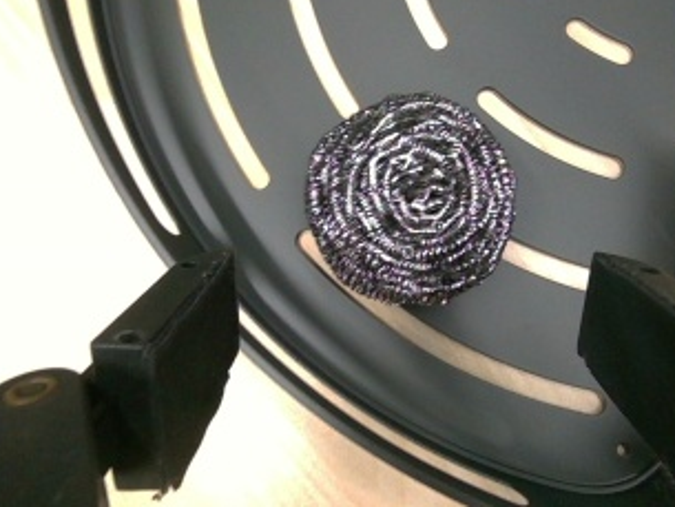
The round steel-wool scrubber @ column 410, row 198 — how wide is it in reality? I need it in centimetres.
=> The round steel-wool scrubber @ column 410, row 198: about 5.8 centimetres.
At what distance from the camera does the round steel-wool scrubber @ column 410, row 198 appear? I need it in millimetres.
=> Around 131 millimetres.
